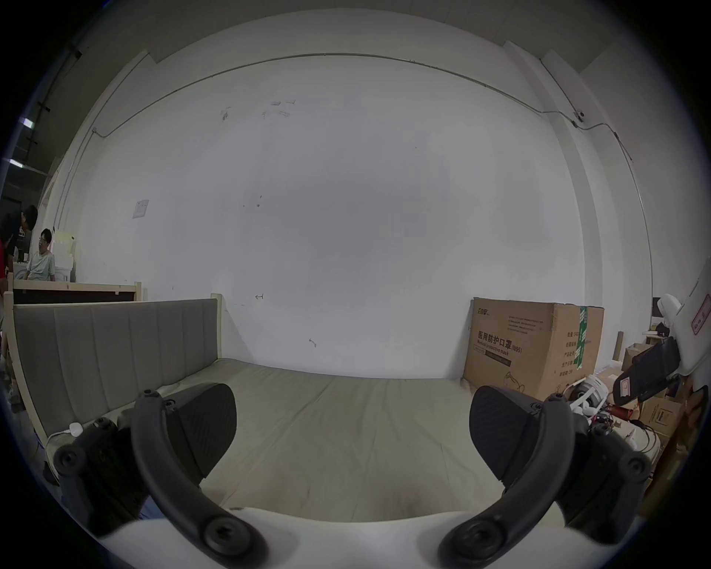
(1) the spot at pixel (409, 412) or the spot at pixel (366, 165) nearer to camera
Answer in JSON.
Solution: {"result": "spot at pixel (409, 412)"}
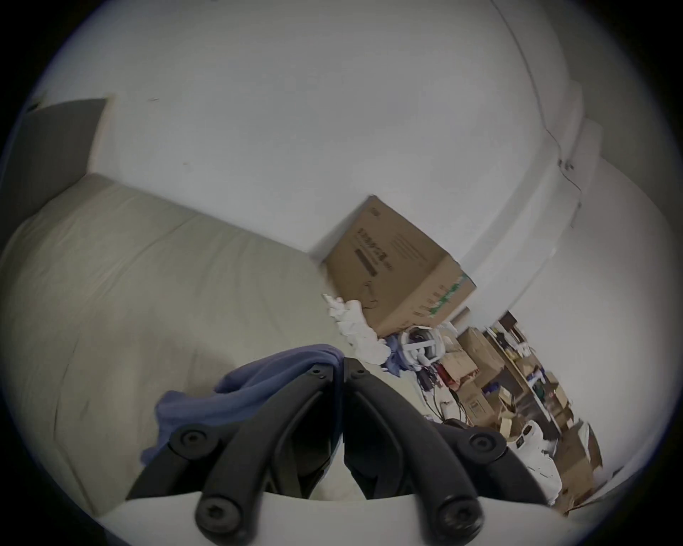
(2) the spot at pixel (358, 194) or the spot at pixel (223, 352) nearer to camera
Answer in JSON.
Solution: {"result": "spot at pixel (223, 352)"}
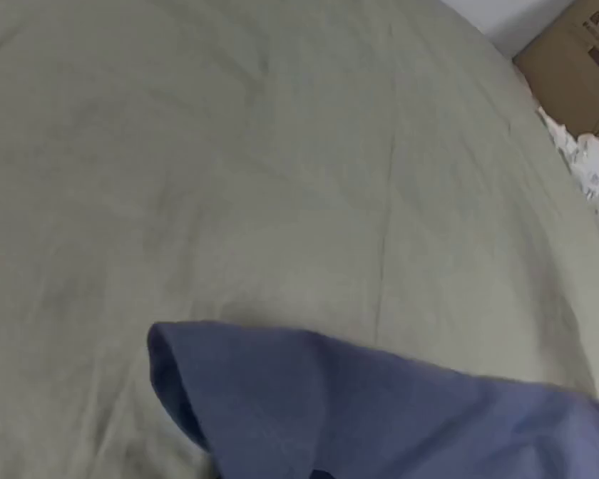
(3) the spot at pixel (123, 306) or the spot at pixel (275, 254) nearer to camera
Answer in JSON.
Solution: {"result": "spot at pixel (123, 306)"}
